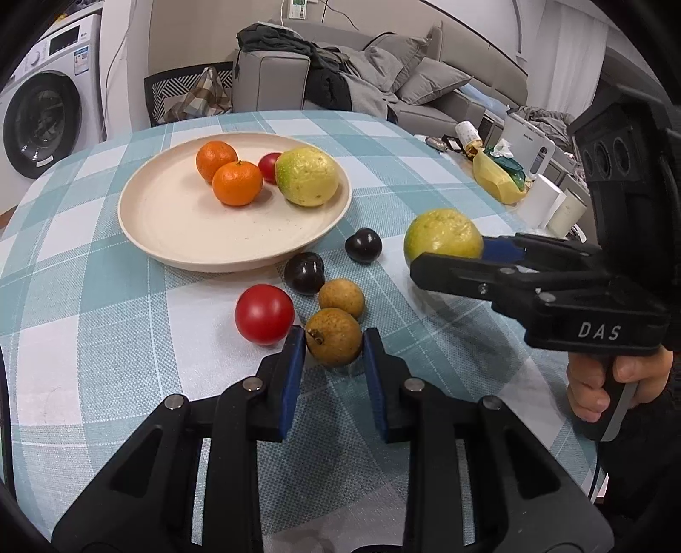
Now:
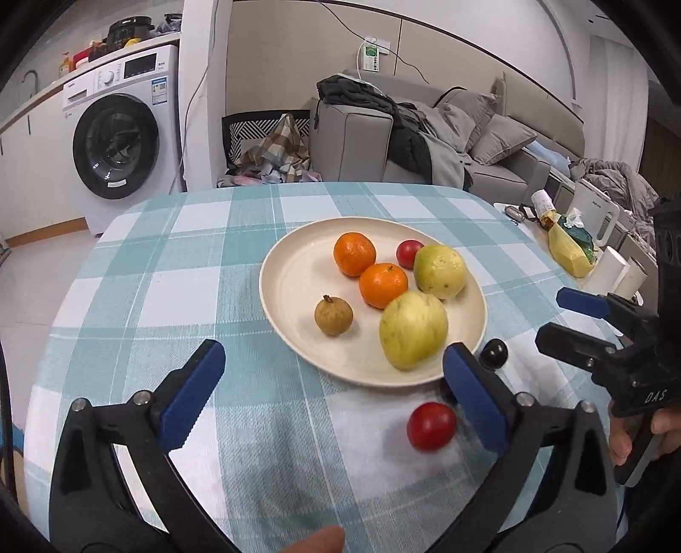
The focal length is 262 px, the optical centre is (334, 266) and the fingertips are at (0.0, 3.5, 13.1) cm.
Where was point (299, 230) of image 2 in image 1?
[170, 150]
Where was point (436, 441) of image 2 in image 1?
[267, 329]
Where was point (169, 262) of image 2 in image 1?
[66, 203]
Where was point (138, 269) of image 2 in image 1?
[44, 217]
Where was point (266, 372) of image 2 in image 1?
[122, 276]
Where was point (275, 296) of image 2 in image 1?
[137, 208]
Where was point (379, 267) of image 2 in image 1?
[230, 164]
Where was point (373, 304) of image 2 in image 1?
[227, 202]
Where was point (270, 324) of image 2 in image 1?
[123, 231]
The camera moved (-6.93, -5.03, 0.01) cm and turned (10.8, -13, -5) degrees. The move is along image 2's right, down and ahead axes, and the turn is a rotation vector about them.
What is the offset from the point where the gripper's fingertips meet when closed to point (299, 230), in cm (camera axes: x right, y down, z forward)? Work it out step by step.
Match in image 1: (170, 150)
Lens distortion: too large to triangulate
Depth ≈ 26.1 cm
Right of the camera ≈ -3.6 cm
Down from the camera ≈ -3.7 cm
Offset = (right, down, depth) - fingertips = (-3.6, -3.7, 26.1) - (0.0, 3.5, 13.1) = (-3.6, -7.2, 13.0) cm
If I closed now, would that point be between the fingertips? no
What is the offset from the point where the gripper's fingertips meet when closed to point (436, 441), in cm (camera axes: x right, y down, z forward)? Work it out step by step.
Match in image 1: (267, 329)
Lens distortion: too large to triangulate
Depth ≈ 12.2 cm
Right of the camera ≈ 6.1 cm
Down from the camera ≈ 10.5 cm
Offset = (right, down, depth) - fingertips = (6.1, 10.5, 12.2) - (0.0, 3.5, 13.1) = (6.1, 7.0, -0.9) cm
If I closed now, would that point be between the fingertips? no
